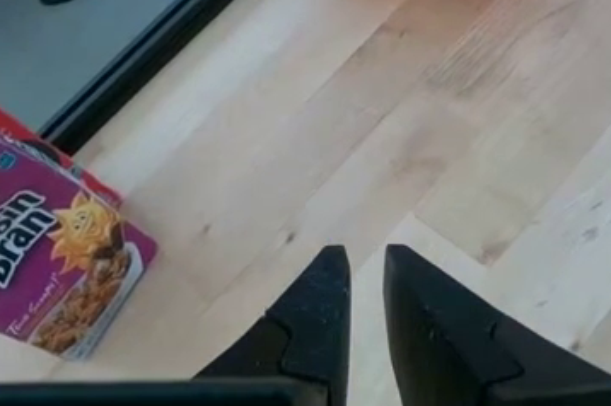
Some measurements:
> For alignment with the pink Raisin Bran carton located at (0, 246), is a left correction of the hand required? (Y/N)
Y.
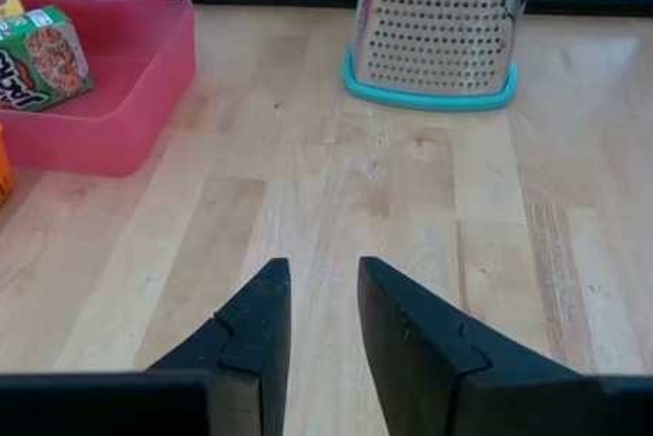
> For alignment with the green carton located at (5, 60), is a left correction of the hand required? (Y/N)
Y.
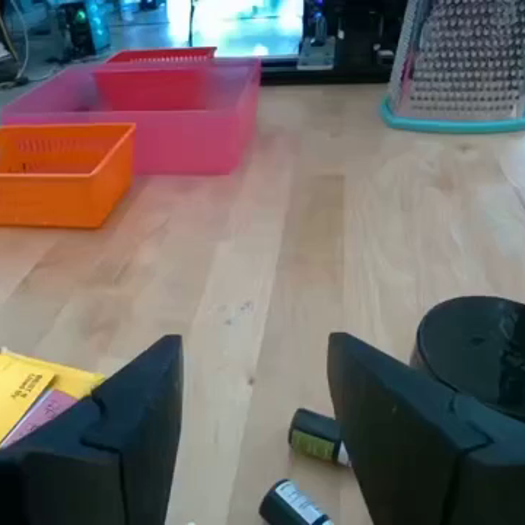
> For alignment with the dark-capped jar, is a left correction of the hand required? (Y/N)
N.
